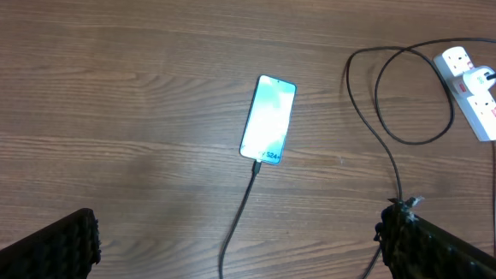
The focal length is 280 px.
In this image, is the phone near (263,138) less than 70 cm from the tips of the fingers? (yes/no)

yes

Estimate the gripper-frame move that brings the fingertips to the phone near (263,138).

5.8 cm right, then 17.2 cm down, then 37.4 cm forward

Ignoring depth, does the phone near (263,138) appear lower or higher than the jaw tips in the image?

higher

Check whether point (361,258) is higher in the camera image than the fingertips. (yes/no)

no

